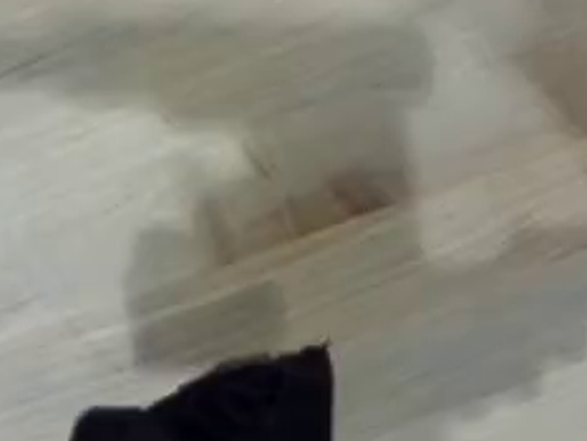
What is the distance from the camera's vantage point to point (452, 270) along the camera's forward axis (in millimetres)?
381

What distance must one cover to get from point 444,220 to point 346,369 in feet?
0.243

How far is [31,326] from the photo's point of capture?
36.6 centimetres

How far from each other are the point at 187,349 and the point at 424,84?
14.4 cm

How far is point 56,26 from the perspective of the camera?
36.0 centimetres

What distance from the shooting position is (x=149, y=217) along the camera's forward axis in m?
0.368

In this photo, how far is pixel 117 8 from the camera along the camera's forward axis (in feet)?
1.187

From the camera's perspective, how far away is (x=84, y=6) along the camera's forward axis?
36.1 centimetres

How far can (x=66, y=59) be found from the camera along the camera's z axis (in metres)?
0.361

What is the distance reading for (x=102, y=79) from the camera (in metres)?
0.363

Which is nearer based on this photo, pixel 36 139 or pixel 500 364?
pixel 36 139

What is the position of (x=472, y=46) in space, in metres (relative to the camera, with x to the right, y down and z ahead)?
(0.073, -0.070, 0.377)

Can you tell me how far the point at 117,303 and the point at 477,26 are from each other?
0.183 m

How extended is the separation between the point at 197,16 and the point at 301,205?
0.272 feet

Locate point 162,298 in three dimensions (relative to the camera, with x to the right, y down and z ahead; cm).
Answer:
(-5.2, 3.2, 37.0)

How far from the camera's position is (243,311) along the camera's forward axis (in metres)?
0.374

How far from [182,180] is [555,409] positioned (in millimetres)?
187

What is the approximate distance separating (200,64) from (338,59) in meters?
0.055

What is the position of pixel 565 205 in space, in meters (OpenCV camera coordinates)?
(0.115, -0.006, 0.384)
